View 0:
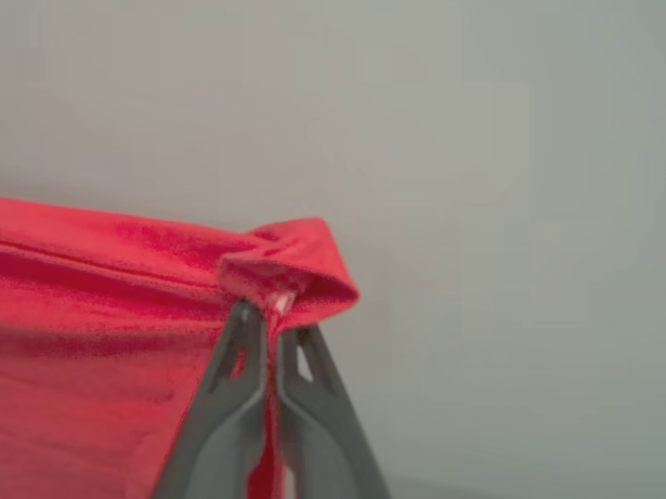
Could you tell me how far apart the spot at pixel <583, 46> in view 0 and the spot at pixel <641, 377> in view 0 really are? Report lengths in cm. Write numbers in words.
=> Twenty-four centimetres.
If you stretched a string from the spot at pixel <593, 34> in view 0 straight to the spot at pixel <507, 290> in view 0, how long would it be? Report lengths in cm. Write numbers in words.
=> Fourteen centimetres.
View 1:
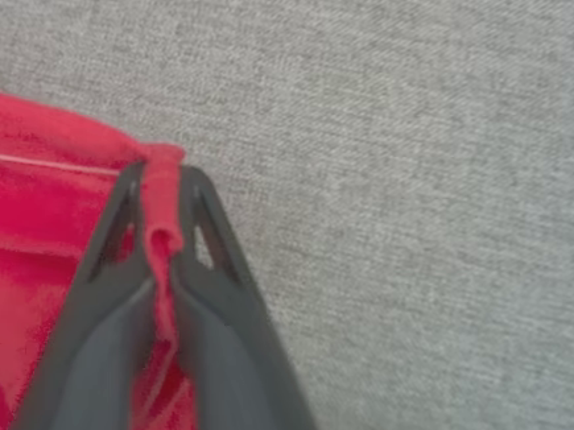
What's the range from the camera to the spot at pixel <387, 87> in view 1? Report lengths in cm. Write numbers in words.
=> Fifteen centimetres.
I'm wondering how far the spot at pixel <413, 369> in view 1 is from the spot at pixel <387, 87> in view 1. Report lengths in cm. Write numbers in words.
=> Six centimetres.
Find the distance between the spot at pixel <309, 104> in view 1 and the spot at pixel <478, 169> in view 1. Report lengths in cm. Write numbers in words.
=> Four centimetres.
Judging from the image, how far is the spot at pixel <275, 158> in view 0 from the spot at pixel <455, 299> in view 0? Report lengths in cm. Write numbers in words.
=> Fourteen centimetres.
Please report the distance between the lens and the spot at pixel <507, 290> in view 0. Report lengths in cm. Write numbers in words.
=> Thirty-two centimetres.
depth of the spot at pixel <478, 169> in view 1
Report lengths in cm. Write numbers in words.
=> Fifteen centimetres.
